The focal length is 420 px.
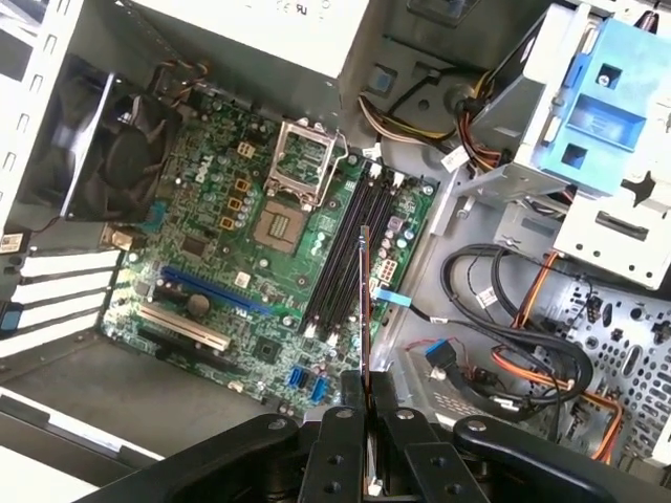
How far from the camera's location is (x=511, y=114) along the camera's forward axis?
276 millimetres

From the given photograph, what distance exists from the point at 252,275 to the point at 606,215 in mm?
276

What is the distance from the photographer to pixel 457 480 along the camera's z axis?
0.081 m

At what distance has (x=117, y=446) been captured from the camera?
0.236 m

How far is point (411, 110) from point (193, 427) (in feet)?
1.054

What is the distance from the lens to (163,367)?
0.385 m

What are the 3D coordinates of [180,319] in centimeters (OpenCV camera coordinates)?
(-14.3, 5.8, 38.0)

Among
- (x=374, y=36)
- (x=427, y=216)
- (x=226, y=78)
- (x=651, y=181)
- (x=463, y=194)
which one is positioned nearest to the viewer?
(x=651, y=181)

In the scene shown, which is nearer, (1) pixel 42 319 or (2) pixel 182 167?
(1) pixel 42 319

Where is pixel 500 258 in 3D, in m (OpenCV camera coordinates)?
(0.140, 0.002, 0.353)

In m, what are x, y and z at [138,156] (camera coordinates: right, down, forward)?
(-0.140, -0.071, 0.293)

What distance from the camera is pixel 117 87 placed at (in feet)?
0.788

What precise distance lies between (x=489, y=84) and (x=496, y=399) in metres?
0.242

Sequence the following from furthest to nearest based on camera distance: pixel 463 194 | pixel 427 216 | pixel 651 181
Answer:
pixel 427 216, pixel 463 194, pixel 651 181

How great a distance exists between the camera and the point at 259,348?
382 millimetres

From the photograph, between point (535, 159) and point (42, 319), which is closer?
point (535, 159)

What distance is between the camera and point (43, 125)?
8.82 inches

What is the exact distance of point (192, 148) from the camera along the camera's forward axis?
1.236 feet

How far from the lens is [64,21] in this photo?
0.708ft

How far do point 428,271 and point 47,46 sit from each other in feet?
1.046

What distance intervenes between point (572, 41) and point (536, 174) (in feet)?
0.228

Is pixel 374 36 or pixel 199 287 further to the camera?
pixel 199 287

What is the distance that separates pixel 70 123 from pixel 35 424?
17.4 centimetres
